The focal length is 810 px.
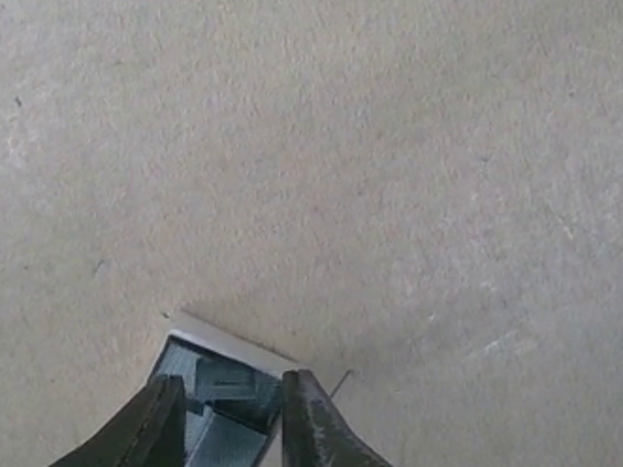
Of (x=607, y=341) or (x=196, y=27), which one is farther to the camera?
(x=607, y=341)

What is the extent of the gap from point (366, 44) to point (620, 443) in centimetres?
10.7

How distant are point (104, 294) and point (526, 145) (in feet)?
0.31

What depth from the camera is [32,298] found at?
16.9 cm

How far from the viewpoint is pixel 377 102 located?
0.17 m

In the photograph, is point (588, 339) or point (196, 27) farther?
point (588, 339)

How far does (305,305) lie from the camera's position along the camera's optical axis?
173 mm

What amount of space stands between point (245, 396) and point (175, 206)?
4.2 centimetres

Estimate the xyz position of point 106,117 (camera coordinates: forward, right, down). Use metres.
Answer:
(0.162, -0.041, -0.023)

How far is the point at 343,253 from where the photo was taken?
171 millimetres

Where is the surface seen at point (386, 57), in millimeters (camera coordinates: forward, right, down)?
(163, 15, -35)

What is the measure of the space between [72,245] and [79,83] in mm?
33

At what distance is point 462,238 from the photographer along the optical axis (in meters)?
0.17

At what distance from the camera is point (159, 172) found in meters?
0.17

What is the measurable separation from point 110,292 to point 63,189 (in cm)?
2.4

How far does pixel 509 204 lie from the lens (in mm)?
172

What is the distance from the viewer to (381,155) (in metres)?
0.17

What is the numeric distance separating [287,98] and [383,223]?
0.03m

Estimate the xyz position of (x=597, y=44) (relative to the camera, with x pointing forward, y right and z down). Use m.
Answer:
(0.166, 0.057, -0.038)

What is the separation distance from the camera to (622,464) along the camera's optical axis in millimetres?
188
